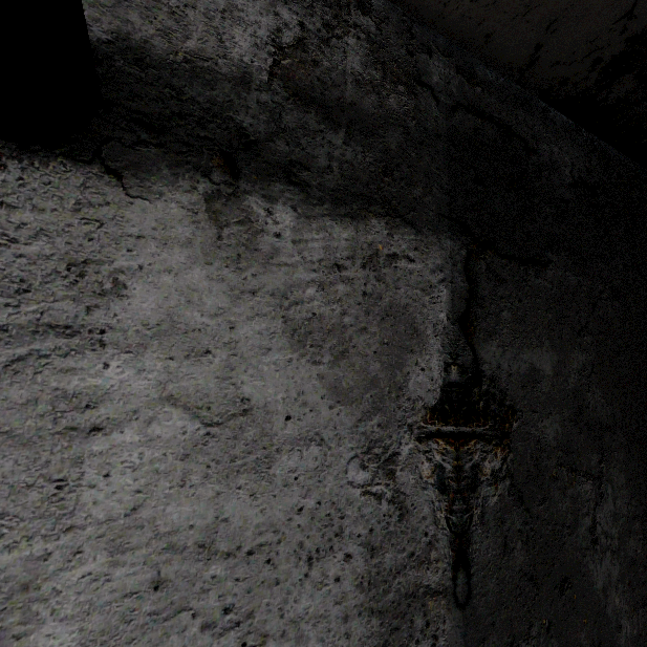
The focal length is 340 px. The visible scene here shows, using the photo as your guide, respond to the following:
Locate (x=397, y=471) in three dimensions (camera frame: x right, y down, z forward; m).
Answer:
(0.39, 0.77, 1.75)

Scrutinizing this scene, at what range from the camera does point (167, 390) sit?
1377 mm

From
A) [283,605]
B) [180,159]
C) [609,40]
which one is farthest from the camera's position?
[609,40]

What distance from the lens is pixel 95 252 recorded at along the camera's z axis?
1368 mm

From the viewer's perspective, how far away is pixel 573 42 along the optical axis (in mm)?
2669

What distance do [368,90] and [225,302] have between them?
175cm

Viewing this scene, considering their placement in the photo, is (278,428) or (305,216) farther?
(305,216)

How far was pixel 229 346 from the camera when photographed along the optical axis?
1.51m

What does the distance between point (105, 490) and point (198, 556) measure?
436 millimetres

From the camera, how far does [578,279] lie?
2835 mm

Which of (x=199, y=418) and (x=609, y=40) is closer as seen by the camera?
(x=199, y=418)

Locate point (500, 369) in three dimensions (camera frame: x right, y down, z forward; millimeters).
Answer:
(1182, 308, 2220)

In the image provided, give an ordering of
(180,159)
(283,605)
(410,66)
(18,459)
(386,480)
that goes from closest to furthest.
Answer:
(18,459) → (283,605) → (180,159) → (386,480) → (410,66)

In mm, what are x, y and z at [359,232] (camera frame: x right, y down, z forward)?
(209, -530, 1949)

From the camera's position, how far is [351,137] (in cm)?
207

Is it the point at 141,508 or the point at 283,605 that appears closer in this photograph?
the point at 141,508

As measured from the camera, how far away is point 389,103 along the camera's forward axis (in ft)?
7.46

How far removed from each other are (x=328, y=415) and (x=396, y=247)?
1.08 metres

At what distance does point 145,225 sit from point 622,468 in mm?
3632

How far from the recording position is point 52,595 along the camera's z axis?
3.68 ft

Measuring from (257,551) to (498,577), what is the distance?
1.44 metres

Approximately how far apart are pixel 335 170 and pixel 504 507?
225 cm

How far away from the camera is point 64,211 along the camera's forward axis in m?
1.35
